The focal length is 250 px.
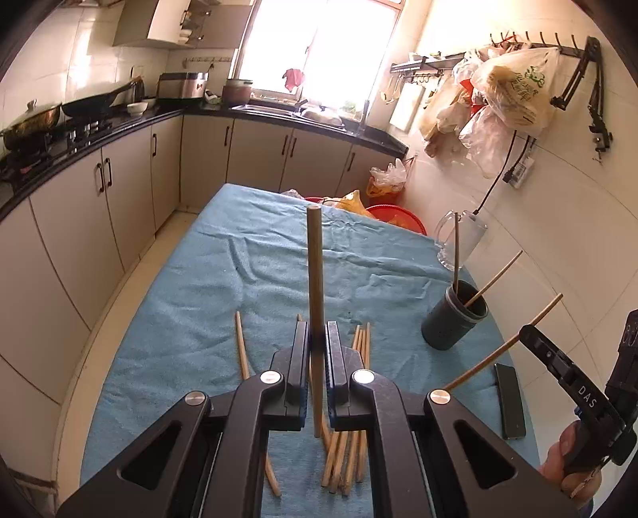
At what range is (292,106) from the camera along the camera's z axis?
1.567 metres

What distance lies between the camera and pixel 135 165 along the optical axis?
878 mm

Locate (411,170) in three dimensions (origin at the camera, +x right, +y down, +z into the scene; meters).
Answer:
(0.549, -0.550, 1.271)

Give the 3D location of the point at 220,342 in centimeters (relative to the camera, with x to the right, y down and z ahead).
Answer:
(-12.1, 9.7, 27.9)

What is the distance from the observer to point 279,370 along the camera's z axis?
8.2 cm

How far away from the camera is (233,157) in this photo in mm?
1390

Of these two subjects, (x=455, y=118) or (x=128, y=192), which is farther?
(x=128, y=192)

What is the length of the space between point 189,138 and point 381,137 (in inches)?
53.05

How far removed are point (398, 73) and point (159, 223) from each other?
2015 millimetres

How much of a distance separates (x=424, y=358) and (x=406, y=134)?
1529 mm

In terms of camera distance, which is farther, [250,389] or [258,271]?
[258,271]

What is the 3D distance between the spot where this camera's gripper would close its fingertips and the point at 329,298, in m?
0.264

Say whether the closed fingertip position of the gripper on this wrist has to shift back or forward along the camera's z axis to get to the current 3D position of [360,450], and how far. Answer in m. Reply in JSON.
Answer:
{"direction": "forward", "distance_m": 0.086}

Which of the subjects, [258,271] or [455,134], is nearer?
[258,271]

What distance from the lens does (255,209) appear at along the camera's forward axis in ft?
1.742

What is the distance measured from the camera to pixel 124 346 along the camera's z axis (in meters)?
0.220

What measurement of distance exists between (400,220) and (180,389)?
1.031m

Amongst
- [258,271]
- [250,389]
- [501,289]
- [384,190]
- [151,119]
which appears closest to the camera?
[250,389]

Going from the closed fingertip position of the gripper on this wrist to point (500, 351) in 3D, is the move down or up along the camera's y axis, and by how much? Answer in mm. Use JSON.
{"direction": "down", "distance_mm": 41}

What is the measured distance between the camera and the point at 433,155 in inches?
39.95

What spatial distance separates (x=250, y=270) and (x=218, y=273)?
5.2 cm

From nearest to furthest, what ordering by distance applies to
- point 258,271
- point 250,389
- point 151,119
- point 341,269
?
point 250,389 → point 258,271 → point 341,269 → point 151,119

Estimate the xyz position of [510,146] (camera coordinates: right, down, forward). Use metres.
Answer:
(0.636, -0.391, 0.541)

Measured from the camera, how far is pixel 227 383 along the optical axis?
0.243m

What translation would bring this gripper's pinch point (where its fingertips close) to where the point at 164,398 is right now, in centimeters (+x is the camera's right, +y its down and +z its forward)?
(-16.6, 11.0, 6.9)

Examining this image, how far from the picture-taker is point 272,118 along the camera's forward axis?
124.6 centimetres

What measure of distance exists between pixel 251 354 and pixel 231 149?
1.434 meters
